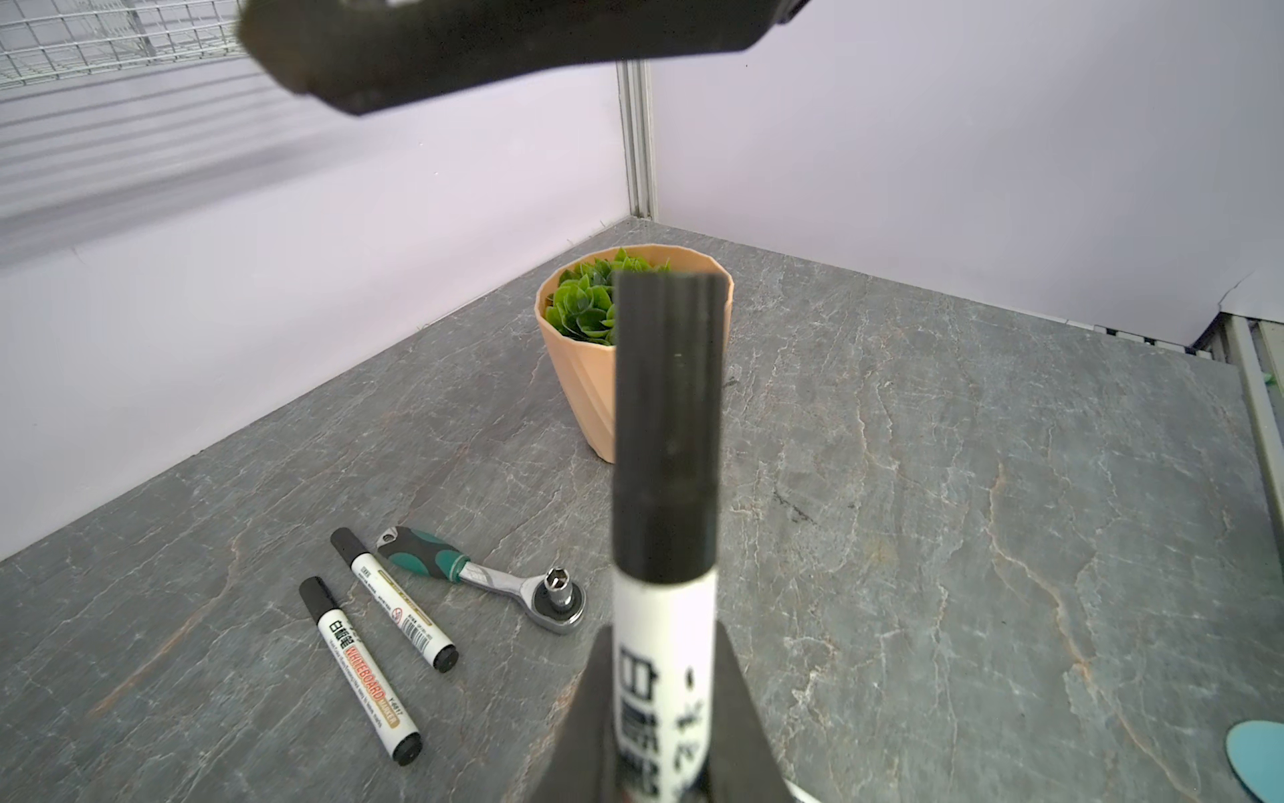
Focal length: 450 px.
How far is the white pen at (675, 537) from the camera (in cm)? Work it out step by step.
Actual size ≈ 1.2 cm
Edges: (612, 536), (715, 539)
Size in the image = √((715 − 612)² + (539 − 536)²) = 103 px
Distance = focal length × actual size / size in the image = 450 × 1.2 / 103 = 5.2 cm
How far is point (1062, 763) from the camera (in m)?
0.21
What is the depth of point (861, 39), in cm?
49.8
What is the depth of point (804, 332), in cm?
47.5
